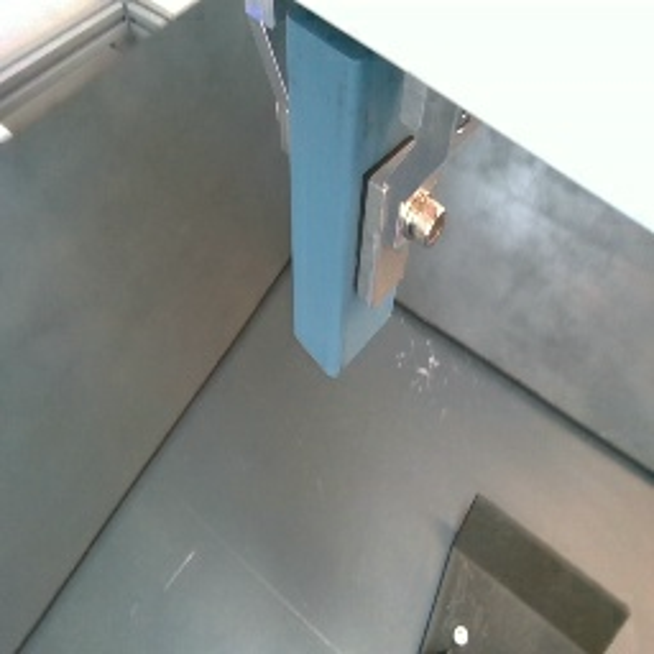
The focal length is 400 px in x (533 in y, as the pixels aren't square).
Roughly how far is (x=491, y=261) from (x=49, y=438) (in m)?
0.407

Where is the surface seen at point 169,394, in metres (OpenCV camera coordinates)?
(-0.136, 0.044, 0.362)

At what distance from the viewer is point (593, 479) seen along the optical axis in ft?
1.221

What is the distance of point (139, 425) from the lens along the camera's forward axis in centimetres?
34.4

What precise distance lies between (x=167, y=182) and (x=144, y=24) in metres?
0.519

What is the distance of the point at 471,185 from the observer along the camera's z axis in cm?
40.1

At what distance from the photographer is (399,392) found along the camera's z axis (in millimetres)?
401

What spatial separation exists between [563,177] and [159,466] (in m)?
0.418

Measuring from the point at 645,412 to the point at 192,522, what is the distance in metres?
0.416

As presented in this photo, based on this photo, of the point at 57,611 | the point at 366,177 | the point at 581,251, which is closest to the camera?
the point at 366,177

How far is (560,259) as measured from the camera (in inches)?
14.87

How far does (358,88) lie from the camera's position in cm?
10.3

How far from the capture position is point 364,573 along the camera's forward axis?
0.327m

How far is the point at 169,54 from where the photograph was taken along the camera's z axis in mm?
358

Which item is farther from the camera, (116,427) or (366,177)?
(116,427)

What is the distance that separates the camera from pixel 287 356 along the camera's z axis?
16.16 inches

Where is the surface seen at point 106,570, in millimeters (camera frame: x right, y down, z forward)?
(-170, 144, 316)

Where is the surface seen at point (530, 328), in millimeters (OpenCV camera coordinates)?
(209, -1, 395)

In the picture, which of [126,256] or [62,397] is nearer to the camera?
[62,397]

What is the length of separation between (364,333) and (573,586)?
26.1 cm

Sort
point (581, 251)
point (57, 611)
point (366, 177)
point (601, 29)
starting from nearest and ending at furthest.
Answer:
point (601, 29), point (366, 177), point (57, 611), point (581, 251)
